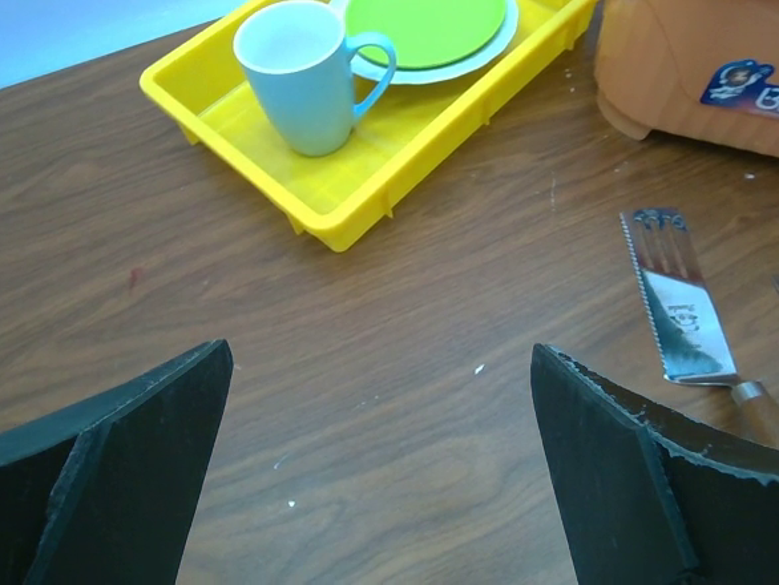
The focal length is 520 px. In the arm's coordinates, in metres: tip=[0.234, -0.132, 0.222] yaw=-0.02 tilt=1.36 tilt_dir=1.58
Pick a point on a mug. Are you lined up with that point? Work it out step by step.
Mug: at (294, 49)
Going straight down, the gripper lands at: (425, 469)
Gap right in the picture ≈ -0.090 m
Gap up in the picture ≈ 0.295 m
Picture right, in the arm's axes = (cos(yaw), sin(yaw)) = (cos(-0.02), sin(-0.02)) = (1.000, -0.020)
Picture up, in the arm's axes = (-sin(yaw), cos(yaw)) = (0.020, 1.000)
Move = gap right × picture right + gap up × picture up = -0.090 × (1.000, -0.020) + 0.295 × (0.020, 1.000) = (-0.084, 0.297) m
New position = tip + move = (0.234, -0.132) + (-0.084, 0.297) = (0.150, 0.165) m
Distance to move = √((-0.084)² + 0.297²) = 0.309 m
Lined up (within 0.02 m)? 0.309 ≥ 0.02, so no
